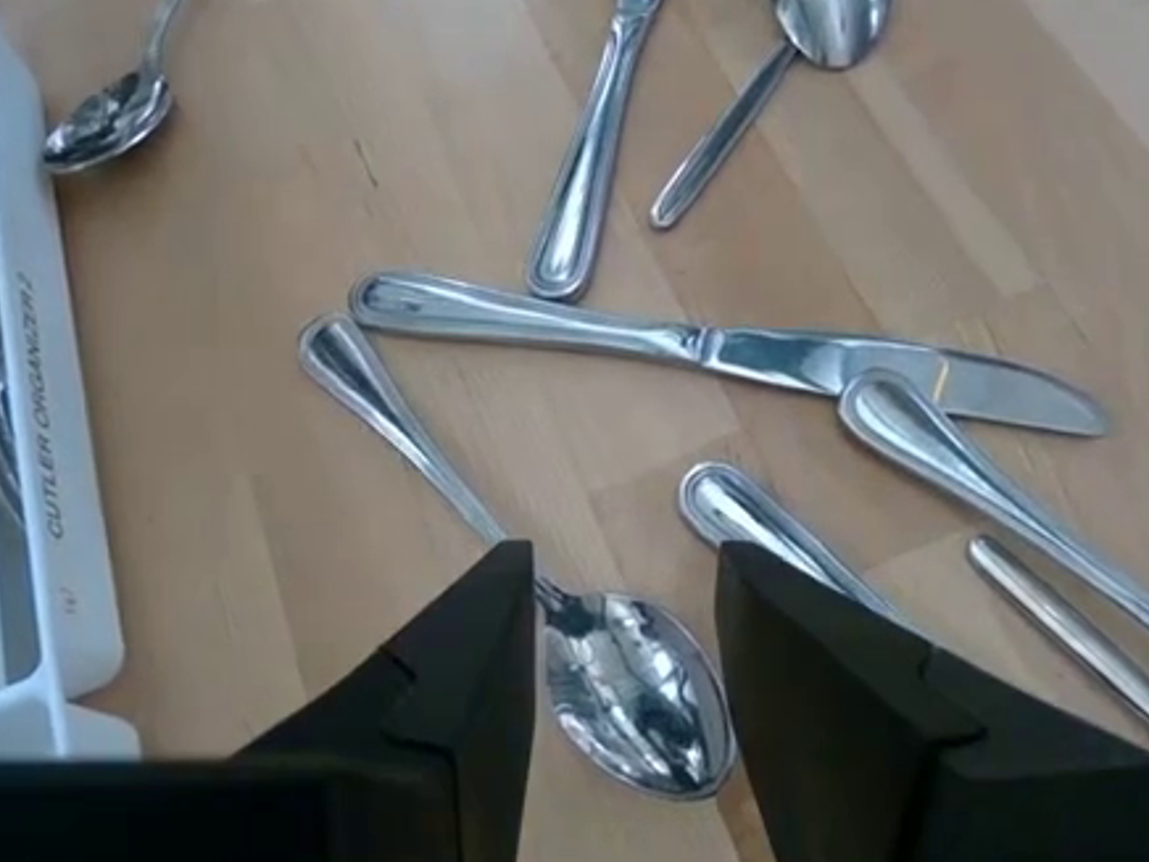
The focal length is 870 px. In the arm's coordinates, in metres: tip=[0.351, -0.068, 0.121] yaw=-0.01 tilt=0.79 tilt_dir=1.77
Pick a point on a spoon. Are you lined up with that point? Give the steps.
Spoon: pixel (633, 681)
Going straight down, the gripper lands at: (676, 697)
Error right in the picture ≈ -0.010 m
Error up in the picture ≈ 0.004 m
Picture right, in the arm's axes = (cos(yaw), sin(yaw)) = (cos(-0.01), sin(-0.01)) = (1.000, -0.010)
Picture up, in the arm's axes = (-sin(yaw), cos(yaw)) = (0.010, 1.000)
Move = error right × picture right + error up × picture up = -0.010 × (1.000, -0.010) + 0.004 × (0.010, 1.000) = (-0.010, 0.004) m
New position = tip + move = (0.351, -0.068) + (-0.010, 0.004) = (0.341, -0.064) m
Distance to move = √((-0.010)² + 0.004²) = 0.011 m
Lined up (within 0.02 m)? 0.011 < 0.02, so yes
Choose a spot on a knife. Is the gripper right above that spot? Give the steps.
Knife: pixel (404, 301)
Going straight down, the gripper lands at: (676, 697)
Error right in the picture ≈ -0.078 m
Error up in the picture ≈ 0.124 m
Picture right, in the arm's axes = (cos(yaw), sin(yaw)) = (cos(-0.01), sin(-0.01)) = (1.000, -0.010)
Picture up, in the arm's axes = (-sin(yaw), cos(yaw)) = (0.010, 1.000)
Move = error right × picture right + error up × picture up = -0.078 × (1.000, -0.010) + 0.124 × (0.010, 1.000) = (-0.077, 0.125) m
New position = tip + move = (0.351, -0.068) + (-0.077, 0.125) = (0.274, 0.057) m
Distance to move = √((-0.077)² + 0.125²) = 0.147 m
Lined up (within 0.02 m)? 0.147 ≥ 0.02, so no
